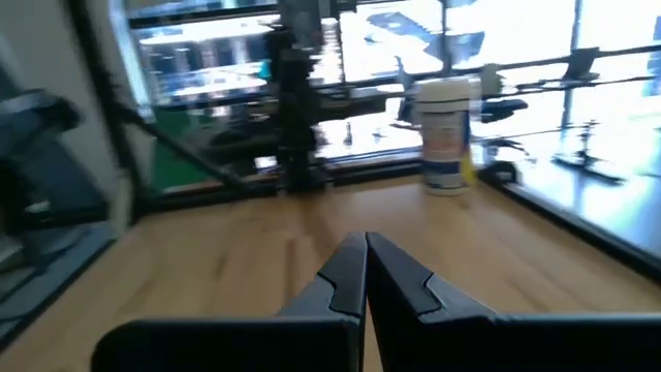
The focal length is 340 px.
Question: What's the distance to the spot at pixel (545,49) from the camera position?
[A] 342.8cm
[B] 235.4cm
[C] 161.6cm
Answer: A

Question: Range to the spot at pixel (311,109)?
[A] 113.6cm
[B] 53.1cm
[C] 242.7cm
Answer: B

Question: How much larger is the depth of the spot at pixel (224,230) than that of the spot at pixel (60,326)?
[A] 12.3cm
[B] 7.4cm
[C] 4.5cm
[D] 20.4cm
Answer: D

Question: From where the camera sits, does the spot at pixel (105,102) lie nearer than the spot at pixel (89,315)?
[A] No
[B] Yes
Answer: A

